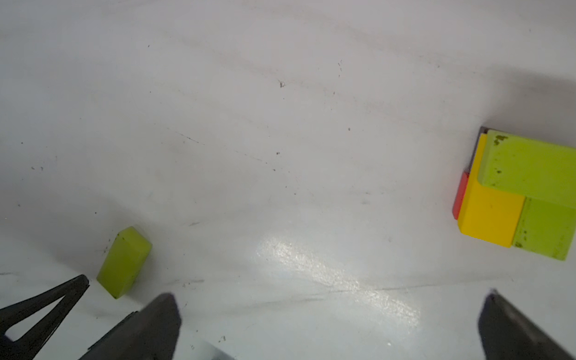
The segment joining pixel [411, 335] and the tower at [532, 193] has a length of 14.7 cm.
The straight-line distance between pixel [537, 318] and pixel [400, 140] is 15.3 cm.
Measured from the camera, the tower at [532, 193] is 15.8 cm away.
